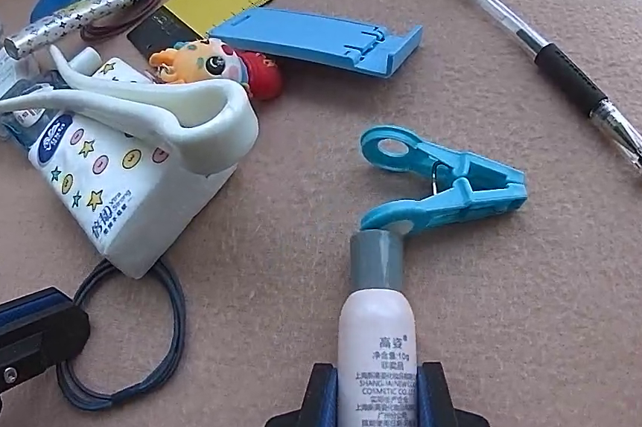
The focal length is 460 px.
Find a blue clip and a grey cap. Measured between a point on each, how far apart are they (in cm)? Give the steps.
Blue clip: pixel (470, 187), depth ≈ 13.0 cm
Grey cap: pixel (374, 251), depth ≈ 12.0 cm
Difference in the image plane ≈ 3.3 cm
Depth difference = 13.0 - 12.0 = 1.0 cm
Distance = √(difference in the image plane² + depth difference²) = √(3.3² + 1.0²) = 3.4 cm
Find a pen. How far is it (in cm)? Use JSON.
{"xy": [552, 63], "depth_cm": 14.9}
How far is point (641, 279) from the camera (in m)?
0.131
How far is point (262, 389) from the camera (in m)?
0.128
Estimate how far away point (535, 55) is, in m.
0.156
